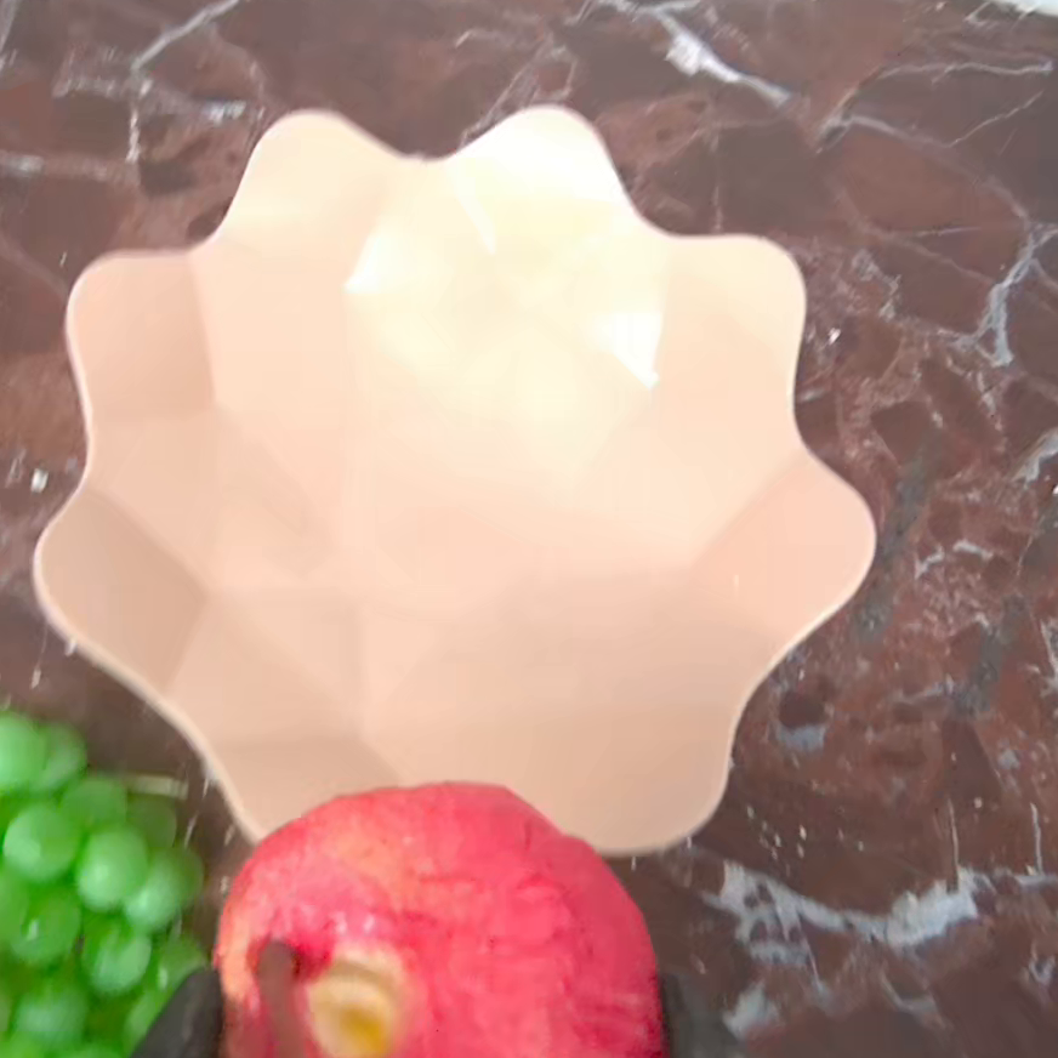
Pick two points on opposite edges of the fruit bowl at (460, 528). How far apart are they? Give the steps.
Real size ≈ 23.8 cm
Edge pixels: (87, 458), (857, 492)
Size in the image = sqrt((857 - 87)^2 + (492 - 458)^2) = 771 px
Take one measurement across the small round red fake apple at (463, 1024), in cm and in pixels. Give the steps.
Real size ≈ 4.2 cm
Edge pixels: (225, 1024), (660, 1024)
Size in the image = 660 - 225 = 435 px
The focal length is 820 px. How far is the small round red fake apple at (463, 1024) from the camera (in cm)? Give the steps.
Depth = focal length * real size / size in the image = 820 * 4.2 / 435 = 7.9 cm
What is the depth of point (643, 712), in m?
0.248
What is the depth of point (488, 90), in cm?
40.2
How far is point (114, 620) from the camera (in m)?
0.232
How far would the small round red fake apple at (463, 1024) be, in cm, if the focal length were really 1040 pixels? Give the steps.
Depth = focal length * real size / size in the image = 1040 * 4.2 / 435 = 10.0 cm
